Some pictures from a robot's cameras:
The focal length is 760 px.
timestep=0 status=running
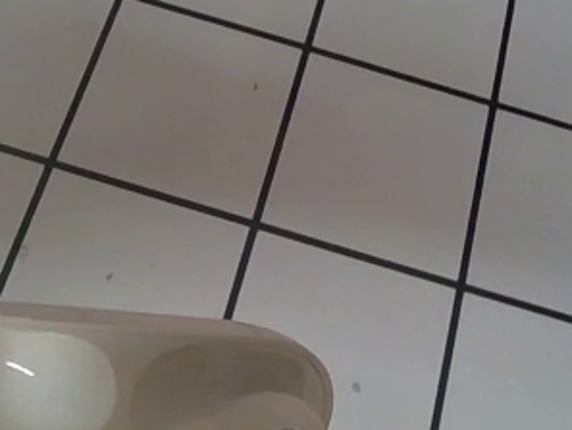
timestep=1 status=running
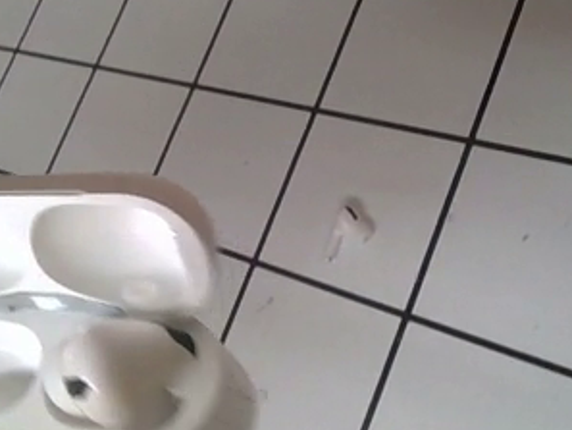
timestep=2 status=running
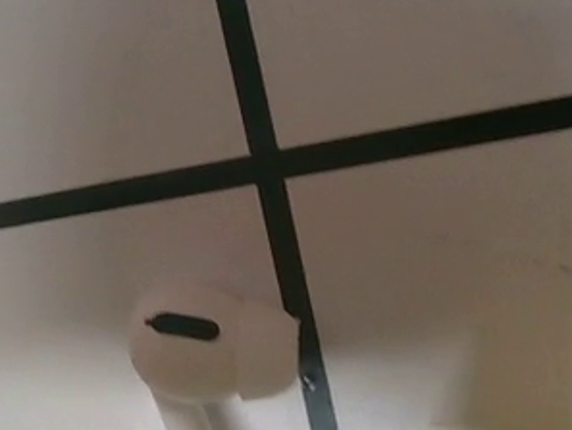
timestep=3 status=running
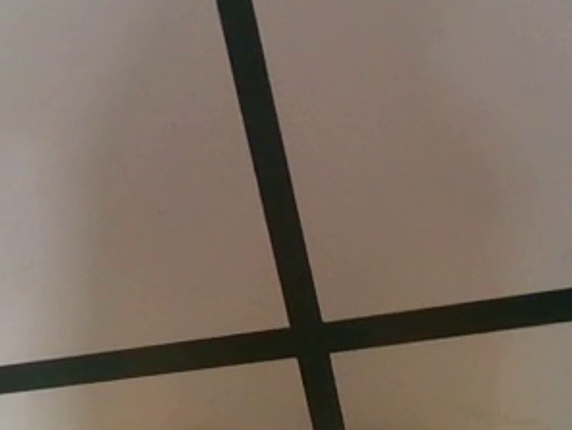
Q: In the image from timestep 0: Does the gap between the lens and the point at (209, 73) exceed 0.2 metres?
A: yep
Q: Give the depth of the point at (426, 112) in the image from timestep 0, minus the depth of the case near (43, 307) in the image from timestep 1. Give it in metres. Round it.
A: 0.27
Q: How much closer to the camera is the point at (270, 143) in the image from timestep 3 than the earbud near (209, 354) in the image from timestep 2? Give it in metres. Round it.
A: 0.02
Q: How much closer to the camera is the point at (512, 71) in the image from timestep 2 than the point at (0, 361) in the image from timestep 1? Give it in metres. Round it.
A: 0.03
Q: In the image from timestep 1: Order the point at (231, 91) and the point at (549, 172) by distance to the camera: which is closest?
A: point at (549, 172)
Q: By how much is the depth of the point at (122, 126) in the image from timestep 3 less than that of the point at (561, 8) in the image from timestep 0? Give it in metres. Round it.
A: 0.34
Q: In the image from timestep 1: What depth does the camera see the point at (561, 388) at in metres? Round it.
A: 0.36
